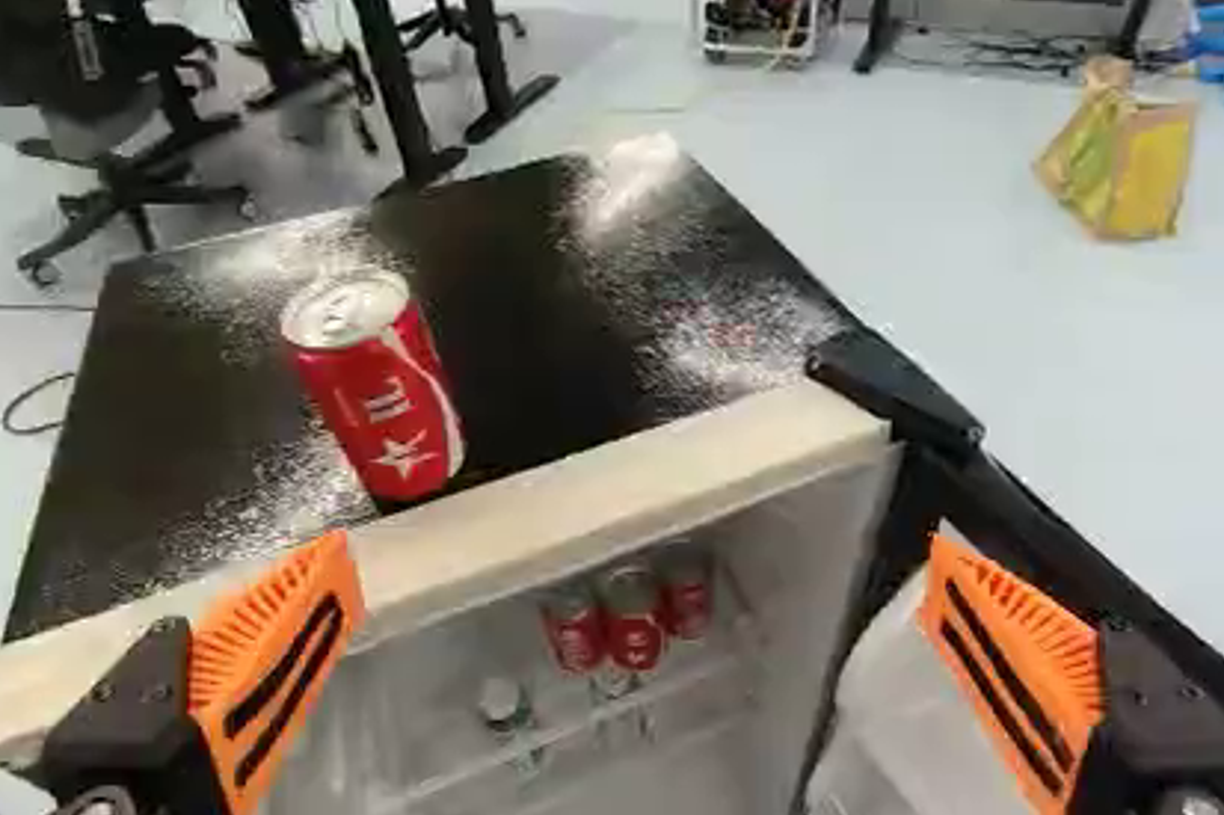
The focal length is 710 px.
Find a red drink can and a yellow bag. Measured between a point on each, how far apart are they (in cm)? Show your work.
Red drink can: at (683, 561), depth: about 65.9 cm
Yellow bag: at (1118, 164), depth: about 180.3 cm
Gap across the image: about 140.6 cm
Depth gap = 180.3 - 65.9 = 114.4 cm
Distance = sqrt(gap across the image^2 + depth gap^2) = sqrt(140.6^2 + 114.4^2) = 181.3 cm
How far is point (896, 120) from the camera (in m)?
2.490
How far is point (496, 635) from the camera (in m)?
0.726
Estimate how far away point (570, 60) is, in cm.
308.2
